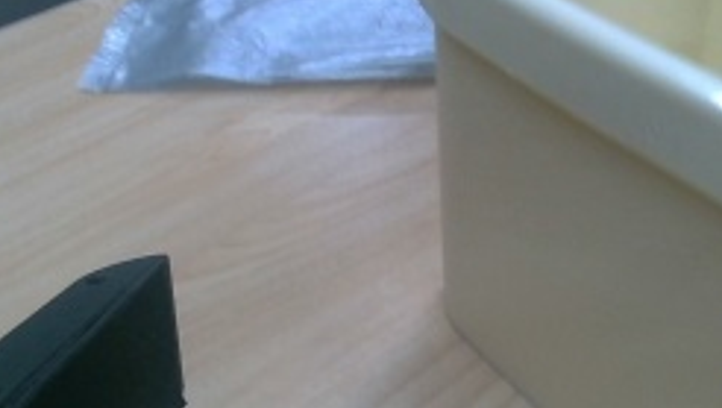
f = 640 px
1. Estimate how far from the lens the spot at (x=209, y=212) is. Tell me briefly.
From where the picture was taken, the spot at (x=209, y=212) is about 0.295 meters away.
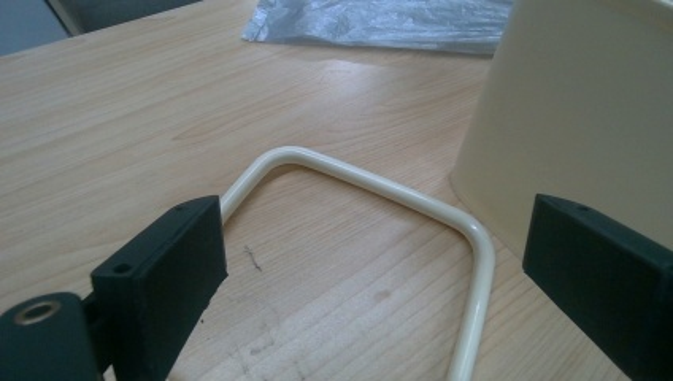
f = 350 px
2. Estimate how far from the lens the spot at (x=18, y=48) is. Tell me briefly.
From where the picture was taken, the spot at (x=18, y=48) is about 1.109 meters away.
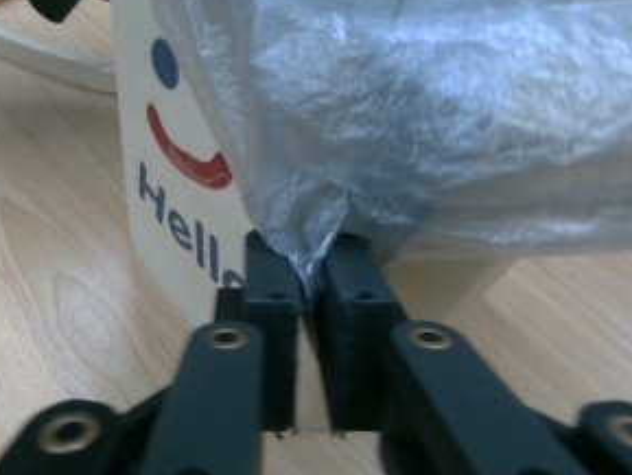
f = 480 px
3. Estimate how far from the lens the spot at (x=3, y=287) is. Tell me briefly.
From where the picture was taken, the spot at (x=3, y=287) is about 0.187 meters away.
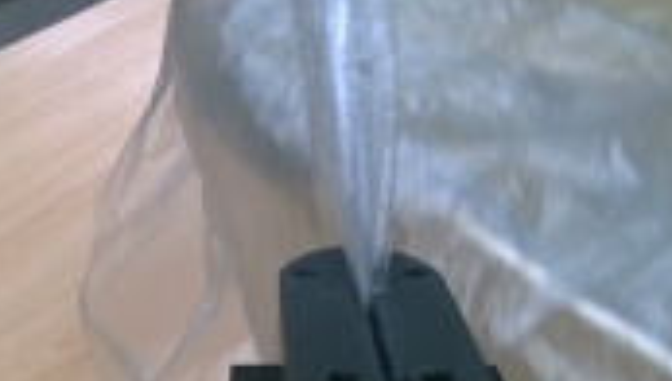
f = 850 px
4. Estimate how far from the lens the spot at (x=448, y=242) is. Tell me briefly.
From where the picture was taken, the spot at (x=448, y=242) is about 0.131 meters away.
